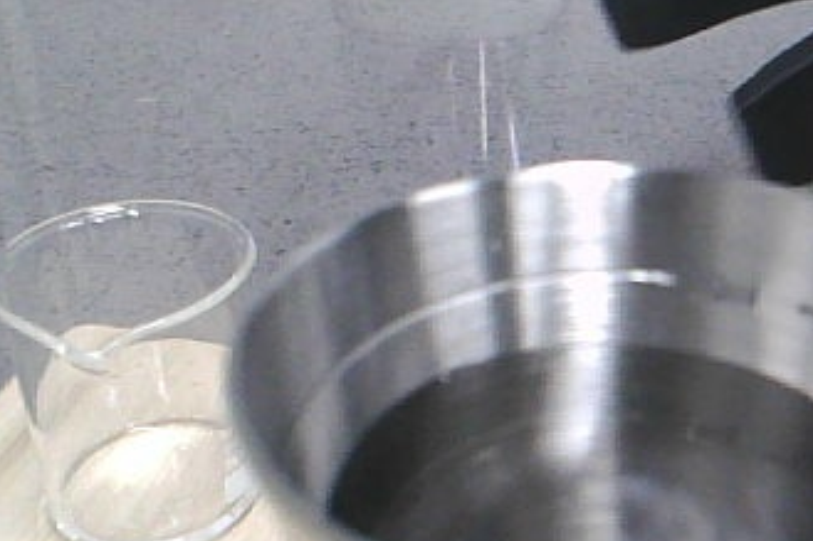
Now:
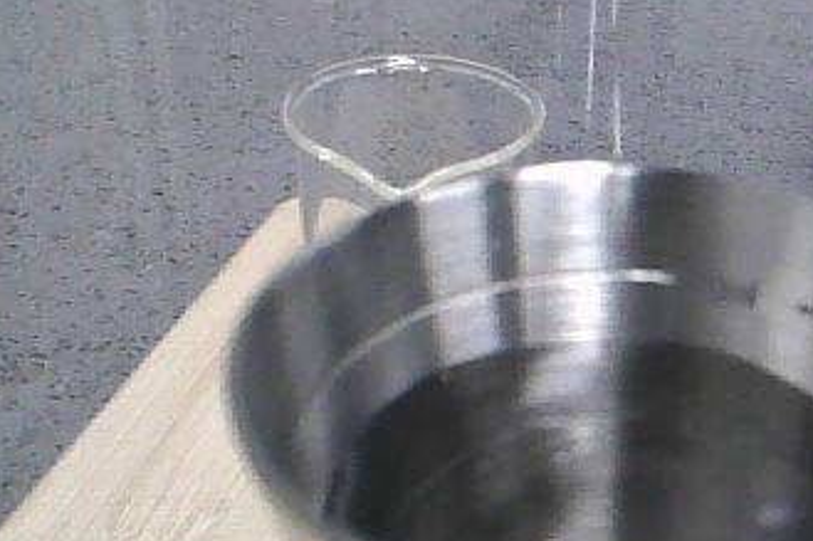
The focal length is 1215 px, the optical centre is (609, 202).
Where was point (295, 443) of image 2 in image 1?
on the gripper
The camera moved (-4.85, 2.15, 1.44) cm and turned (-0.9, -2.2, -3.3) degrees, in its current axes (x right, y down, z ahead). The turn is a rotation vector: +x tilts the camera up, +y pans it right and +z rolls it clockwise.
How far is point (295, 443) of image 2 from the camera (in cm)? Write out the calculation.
Same point in image 1: it moves with the camera, so can't triangulate
Depth by eye ≈ 9.7 cm
